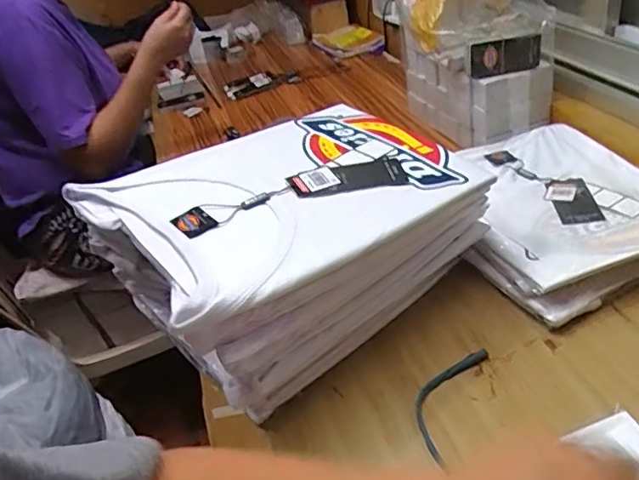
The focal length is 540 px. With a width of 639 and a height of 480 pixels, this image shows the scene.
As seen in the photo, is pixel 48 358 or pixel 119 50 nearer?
pixel 48 358

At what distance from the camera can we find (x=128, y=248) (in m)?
0.567

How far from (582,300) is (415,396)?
209 millimetres

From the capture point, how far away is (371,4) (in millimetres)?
1538

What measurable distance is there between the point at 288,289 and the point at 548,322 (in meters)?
0.295

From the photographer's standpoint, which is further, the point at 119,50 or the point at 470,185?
the point at 119,50

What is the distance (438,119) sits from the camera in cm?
98.7

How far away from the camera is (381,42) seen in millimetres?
1464

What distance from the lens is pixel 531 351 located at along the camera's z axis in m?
0.546

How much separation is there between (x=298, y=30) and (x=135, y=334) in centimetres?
97.9

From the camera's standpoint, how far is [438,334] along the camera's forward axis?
567mm

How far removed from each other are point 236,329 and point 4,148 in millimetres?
931

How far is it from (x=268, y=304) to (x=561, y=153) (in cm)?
54.5

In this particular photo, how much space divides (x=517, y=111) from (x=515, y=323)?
0.408 m

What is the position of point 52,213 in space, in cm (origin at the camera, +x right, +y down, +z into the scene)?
(-53.1, -5.3, 112.8)

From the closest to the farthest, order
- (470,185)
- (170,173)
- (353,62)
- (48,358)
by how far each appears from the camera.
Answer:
(470,185)
(170,173)
(48,358)
(353,62)

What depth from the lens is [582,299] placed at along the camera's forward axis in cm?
56.1

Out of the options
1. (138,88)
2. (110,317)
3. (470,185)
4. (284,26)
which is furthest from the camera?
(284,26)

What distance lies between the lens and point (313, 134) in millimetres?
655

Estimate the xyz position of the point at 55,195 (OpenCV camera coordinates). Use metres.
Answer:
(-0.526, -0.089, 1.131)

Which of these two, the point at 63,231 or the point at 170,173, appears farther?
the point at 63,231

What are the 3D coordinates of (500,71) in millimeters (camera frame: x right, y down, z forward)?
(277, -256, 813)

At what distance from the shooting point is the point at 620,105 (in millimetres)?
785
